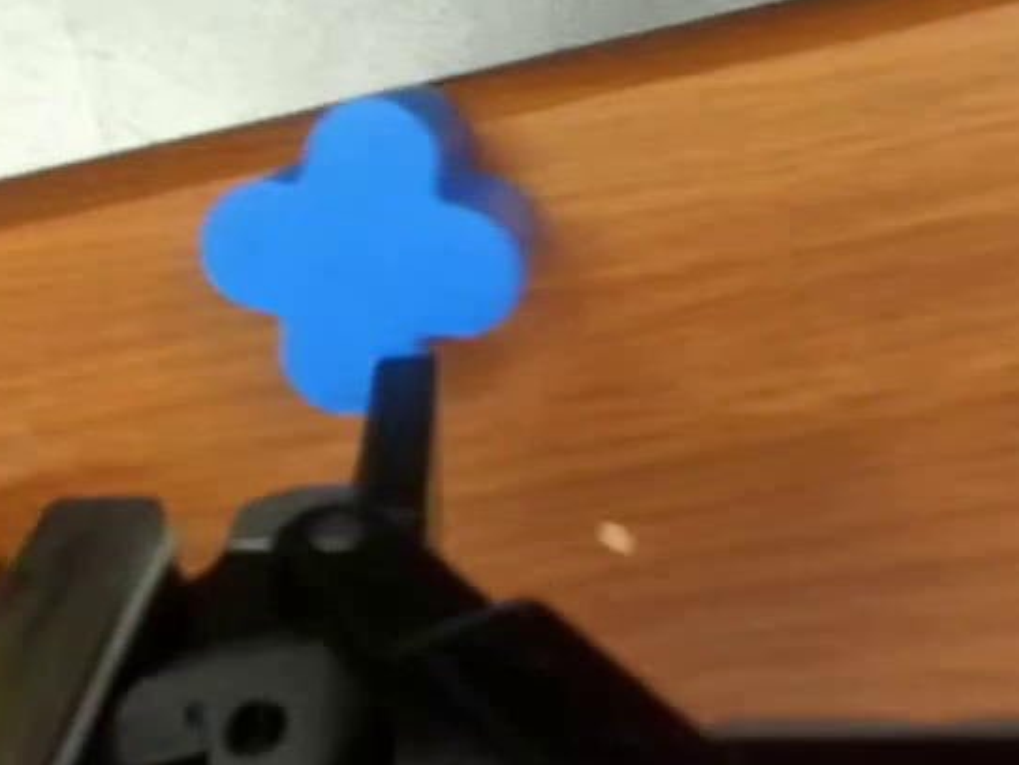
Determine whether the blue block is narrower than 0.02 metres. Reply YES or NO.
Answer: NO
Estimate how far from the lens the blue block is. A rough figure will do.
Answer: The blue block lies at roughly 0.21 metres from the camera.
